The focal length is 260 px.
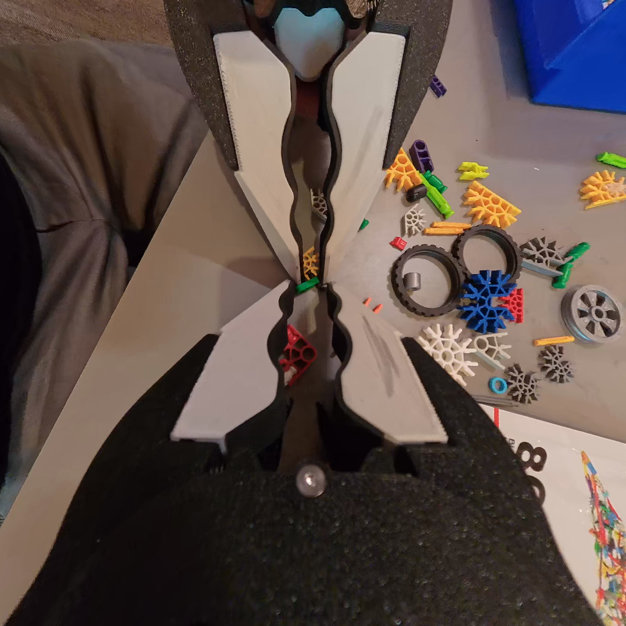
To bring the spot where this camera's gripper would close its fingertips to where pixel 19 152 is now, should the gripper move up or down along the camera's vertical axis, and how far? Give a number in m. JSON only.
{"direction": "up", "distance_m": 0.127}

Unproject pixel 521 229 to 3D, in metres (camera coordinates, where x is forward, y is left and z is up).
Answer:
(0.179, -0.142, 0.057)

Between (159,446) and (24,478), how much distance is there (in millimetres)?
263

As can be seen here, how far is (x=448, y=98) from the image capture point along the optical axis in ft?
0.63

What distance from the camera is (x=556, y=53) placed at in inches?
6.47

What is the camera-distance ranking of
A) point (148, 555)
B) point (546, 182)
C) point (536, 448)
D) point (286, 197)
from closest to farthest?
point (148, 555), point (286, 197), point (536, 448), point (546, 182)

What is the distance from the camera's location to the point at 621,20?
14.6cm

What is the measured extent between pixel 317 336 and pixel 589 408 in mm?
173

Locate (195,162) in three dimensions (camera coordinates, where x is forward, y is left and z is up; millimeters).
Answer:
(161, 72, 92)

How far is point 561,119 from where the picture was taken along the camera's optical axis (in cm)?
20.2

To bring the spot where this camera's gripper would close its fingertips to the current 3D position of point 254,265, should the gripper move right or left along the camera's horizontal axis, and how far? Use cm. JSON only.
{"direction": "left", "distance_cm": 3.5}

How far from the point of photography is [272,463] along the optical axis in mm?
134

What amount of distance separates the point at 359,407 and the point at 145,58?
410 millimetres

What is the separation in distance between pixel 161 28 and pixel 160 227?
4.807ft

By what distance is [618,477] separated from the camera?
0.481ft

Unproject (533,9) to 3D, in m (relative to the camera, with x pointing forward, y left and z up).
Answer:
(0.181, -0.152, 0.209)

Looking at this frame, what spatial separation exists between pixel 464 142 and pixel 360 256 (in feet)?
0.40

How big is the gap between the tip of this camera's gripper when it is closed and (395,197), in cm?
8.4

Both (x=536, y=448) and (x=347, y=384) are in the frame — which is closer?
(x=347, y=384)

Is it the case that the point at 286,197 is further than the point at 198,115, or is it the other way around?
the point at 198,115

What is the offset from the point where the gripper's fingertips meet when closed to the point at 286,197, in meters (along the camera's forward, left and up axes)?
(-0.037, 0.012, 0.036)

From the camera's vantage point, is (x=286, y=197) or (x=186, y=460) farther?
(x=286, y=197)

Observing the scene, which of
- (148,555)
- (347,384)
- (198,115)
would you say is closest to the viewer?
(148,555)

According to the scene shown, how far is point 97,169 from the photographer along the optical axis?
25.5 cm

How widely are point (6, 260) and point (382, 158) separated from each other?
0.26 meters

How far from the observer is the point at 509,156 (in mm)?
190

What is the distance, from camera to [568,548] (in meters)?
0.14
